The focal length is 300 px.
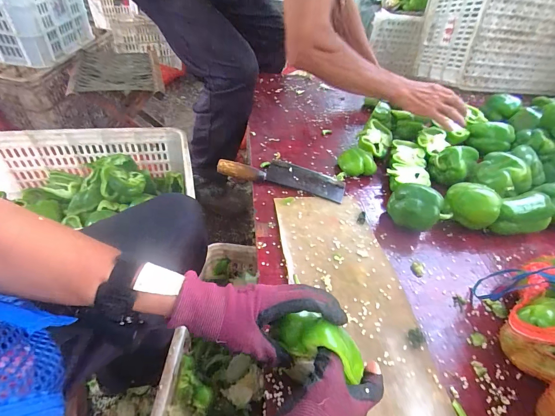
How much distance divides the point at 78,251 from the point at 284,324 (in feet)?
0.729

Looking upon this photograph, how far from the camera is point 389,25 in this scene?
38.81 inches

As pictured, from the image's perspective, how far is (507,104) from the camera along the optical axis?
0.775 metres

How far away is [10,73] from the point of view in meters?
0.841

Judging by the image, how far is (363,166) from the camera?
2.081 ft

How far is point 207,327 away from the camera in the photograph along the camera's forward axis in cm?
30.2

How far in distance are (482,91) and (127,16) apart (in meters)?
1.282

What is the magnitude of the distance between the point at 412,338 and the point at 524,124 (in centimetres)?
62.8

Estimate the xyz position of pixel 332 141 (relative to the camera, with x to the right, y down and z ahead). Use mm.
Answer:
(134, -161, 727)

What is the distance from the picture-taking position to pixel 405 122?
716mm

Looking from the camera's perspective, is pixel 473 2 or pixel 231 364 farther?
pixel 473 2

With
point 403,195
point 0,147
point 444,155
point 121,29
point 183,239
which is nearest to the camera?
point 183,239

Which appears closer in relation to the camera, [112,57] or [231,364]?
[231,364]

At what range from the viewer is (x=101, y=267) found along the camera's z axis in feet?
0.968

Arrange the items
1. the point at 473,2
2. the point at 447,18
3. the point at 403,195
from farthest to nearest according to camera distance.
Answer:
the point at 447,18
the point at 473,2
the point at 403,195

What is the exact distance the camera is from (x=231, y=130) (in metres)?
0.764

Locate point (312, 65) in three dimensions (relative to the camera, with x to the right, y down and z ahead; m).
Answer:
(0.064, -0.263, 0.558)

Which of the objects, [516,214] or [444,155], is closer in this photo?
[516,214]

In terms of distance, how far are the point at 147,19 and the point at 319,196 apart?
1018mm

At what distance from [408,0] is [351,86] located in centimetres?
61.3

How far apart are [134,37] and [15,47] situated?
0.408 metres

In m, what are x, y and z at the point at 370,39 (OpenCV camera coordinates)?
(0.319, -0.576, 1.032)

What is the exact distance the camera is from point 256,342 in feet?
0.997
